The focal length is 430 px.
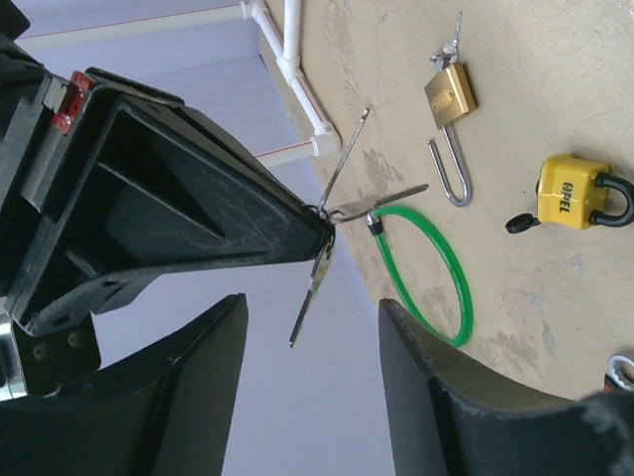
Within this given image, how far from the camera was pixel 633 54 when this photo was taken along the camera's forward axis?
0.238 m

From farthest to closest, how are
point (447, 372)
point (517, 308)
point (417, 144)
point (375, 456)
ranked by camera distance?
point (375, 456) > point (417, 144) > point (517, 308) > point (447, 372)

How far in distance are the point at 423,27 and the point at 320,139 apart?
30.6 cm

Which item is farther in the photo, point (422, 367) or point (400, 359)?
point (400, 359)

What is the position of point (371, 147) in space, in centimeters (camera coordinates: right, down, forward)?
(8.0, -12.9, 60.8)

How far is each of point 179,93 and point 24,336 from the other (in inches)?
35.77

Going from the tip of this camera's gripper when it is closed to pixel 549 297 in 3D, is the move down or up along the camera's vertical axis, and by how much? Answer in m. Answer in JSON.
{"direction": "down", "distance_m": 0.027}

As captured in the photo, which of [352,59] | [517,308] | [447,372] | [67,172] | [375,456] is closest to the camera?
[447,372]

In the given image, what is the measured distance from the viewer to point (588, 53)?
26.3 cm

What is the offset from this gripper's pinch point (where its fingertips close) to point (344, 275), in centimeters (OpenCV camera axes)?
(6.0, 5.2, 74.2)

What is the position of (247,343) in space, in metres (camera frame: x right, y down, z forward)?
(-0.132, 0.201, 0.815)

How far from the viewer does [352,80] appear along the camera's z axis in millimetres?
603

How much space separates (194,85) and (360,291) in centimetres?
61.4

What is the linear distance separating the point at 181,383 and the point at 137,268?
0.076 meters

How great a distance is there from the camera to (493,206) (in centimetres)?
39.8

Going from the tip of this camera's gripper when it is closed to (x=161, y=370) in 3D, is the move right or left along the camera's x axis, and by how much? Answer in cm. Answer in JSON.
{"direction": "left", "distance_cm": 3.0}

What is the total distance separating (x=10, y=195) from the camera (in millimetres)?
146

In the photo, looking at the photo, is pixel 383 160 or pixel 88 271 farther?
pixel 383 160

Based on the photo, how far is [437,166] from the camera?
1.522 feet

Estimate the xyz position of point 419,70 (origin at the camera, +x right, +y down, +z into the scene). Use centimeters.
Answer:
(10.8, -17.5, 44.2)

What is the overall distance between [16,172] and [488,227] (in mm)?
382

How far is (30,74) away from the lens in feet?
0.579

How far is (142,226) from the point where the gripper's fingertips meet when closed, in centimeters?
6.8

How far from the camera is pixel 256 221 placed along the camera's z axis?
0.467 feet

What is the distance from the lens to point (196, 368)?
101 mm
